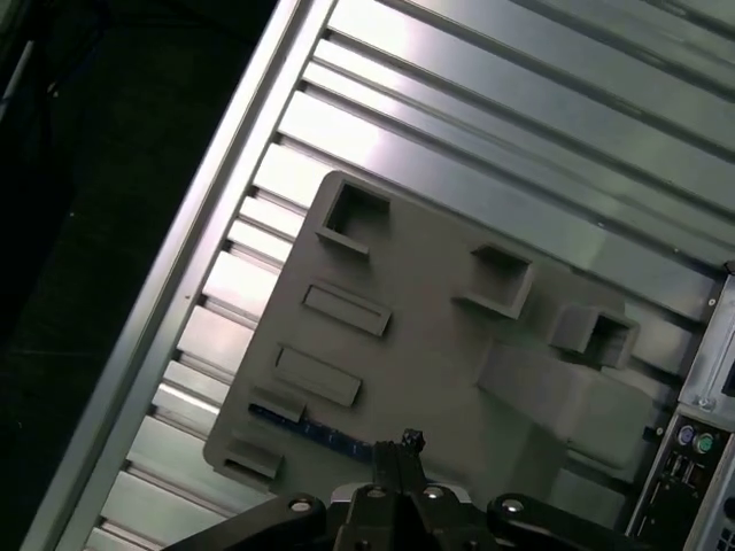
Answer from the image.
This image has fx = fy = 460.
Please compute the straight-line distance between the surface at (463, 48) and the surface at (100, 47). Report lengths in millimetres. 1139 millimeters
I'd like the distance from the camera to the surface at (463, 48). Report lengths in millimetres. 309 millimeters
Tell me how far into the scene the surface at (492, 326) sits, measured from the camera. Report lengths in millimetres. 295 millimeters
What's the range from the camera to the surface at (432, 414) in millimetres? 292 millimeters
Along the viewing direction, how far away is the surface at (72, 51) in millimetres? 1084 millimeters
